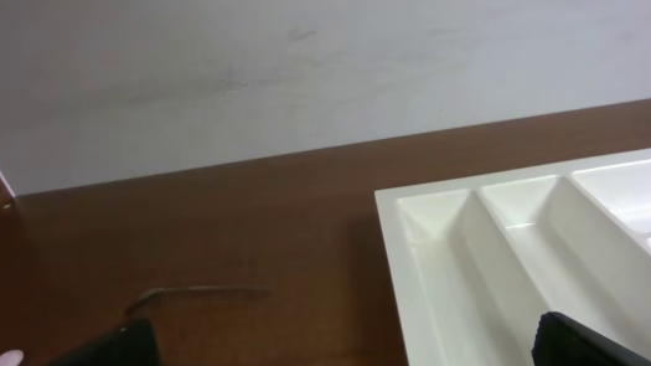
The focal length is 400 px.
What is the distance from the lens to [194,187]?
59.6 cm

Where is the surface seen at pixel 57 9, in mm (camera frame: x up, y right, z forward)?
(227, -350, 551)

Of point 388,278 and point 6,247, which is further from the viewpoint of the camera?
point 6,247

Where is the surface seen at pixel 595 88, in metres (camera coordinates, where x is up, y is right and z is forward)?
(0.142, 0.406, 0.581)

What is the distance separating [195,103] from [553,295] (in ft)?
1.701

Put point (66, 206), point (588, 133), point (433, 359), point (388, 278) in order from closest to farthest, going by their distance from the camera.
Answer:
point (433, 359)
point (388, 278)
point (588, 133)
point (66, 206)

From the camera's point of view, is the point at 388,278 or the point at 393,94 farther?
the point at 393,94

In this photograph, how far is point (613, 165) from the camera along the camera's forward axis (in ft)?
1.189

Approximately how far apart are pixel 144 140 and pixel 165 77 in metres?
0.108

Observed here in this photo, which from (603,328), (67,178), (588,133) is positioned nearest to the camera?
(603,328)

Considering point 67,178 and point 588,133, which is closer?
point 588,133

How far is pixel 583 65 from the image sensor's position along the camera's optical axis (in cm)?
56.7

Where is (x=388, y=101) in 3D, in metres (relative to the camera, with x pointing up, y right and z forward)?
(0.121, 0.094, 0.597)

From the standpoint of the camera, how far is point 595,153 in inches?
18.79

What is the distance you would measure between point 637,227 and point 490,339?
190mm

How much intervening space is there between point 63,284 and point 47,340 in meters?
0.083

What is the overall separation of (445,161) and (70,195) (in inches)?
22.61

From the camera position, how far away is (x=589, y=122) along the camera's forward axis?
1.804 ft

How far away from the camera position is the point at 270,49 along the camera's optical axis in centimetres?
56.7

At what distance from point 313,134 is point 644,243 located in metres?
0.444

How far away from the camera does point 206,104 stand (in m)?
0.605

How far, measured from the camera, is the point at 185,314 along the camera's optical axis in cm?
37.1

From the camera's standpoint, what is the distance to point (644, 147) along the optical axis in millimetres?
469
